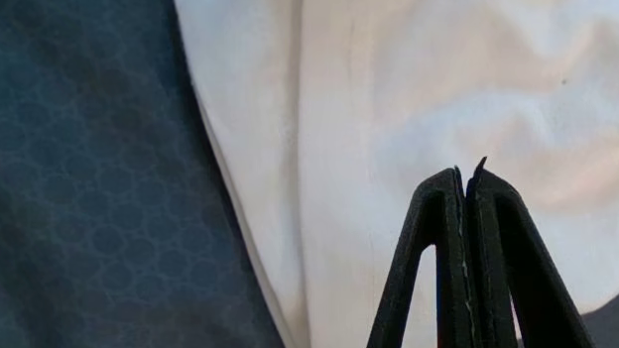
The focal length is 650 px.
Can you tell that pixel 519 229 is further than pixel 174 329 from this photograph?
No

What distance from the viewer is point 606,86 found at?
0.17 m

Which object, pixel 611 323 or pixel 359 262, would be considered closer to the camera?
pixel 359 262

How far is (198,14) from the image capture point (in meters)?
0.16

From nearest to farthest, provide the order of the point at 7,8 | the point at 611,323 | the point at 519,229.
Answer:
the point at 519,229 < the point at 7,8 < the point at 611,323

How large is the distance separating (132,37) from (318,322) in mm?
83

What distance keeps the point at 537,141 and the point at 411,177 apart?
1.41 inches

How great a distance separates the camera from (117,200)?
163 millimetres

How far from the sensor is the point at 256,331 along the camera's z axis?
17.7cm

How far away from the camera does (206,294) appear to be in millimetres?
170

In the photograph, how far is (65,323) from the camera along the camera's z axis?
0.532ft

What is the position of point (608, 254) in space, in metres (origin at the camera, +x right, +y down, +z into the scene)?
(0.086, 0.023, 0.175)

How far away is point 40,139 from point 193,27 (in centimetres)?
4.3

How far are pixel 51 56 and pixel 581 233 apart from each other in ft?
0.47

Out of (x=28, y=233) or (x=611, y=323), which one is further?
(x=611, y=323)

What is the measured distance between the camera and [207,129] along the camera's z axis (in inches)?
6.40

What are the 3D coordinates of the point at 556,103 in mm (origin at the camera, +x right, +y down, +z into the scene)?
(66, -19, 167)

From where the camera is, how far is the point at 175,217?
0.548ft

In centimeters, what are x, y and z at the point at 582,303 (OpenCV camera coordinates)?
(7.8, 3.7, 17.3)

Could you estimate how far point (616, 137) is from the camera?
170 millimetres

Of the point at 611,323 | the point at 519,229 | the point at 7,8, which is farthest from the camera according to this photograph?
the point at 611,323

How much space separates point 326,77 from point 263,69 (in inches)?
0.58

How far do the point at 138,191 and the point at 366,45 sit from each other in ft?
0.21
